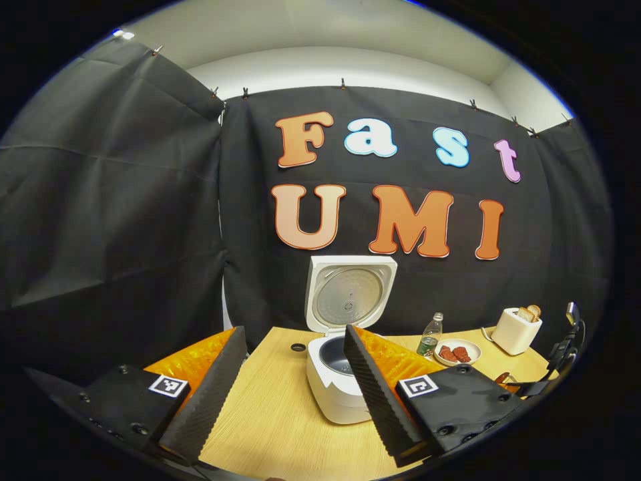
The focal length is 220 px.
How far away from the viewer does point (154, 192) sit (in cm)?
53.8

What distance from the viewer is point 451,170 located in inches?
30.83

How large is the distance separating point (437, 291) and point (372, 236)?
0.415 m

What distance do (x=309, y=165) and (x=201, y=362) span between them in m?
0.902

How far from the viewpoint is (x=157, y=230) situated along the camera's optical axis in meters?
0.561

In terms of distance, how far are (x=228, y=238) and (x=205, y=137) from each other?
57.4 centimetres

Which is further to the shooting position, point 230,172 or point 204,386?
point 230,172

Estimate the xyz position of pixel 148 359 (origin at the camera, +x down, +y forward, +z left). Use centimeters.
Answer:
(47.8, 44.2, 57.7)

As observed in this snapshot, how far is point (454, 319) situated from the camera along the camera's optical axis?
2.662 feet

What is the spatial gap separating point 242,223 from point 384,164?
699mm

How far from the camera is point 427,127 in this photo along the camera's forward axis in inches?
30.91

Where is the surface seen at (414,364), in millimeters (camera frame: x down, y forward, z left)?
(71, 85, -51)

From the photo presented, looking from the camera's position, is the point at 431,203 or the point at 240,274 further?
the point at 240,274

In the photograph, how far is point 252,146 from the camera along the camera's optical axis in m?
0.913

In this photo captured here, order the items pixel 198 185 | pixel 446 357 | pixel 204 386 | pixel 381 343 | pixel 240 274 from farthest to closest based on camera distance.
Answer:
pixel 240 274
pixel 198 185
pixel 446 357
pixel 381 343
pixel 204 386

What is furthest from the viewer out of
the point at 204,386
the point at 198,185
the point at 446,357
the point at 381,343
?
the point at 198,185

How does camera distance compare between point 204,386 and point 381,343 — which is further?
point 381,343

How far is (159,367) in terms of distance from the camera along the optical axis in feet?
0.214

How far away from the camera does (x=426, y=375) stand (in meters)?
0.068

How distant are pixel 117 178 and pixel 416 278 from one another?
115.9 centimetres

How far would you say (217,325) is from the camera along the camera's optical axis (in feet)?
2.935

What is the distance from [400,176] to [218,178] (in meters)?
0.839

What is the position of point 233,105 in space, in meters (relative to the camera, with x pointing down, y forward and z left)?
(-0.861, 0.893, 0.453)
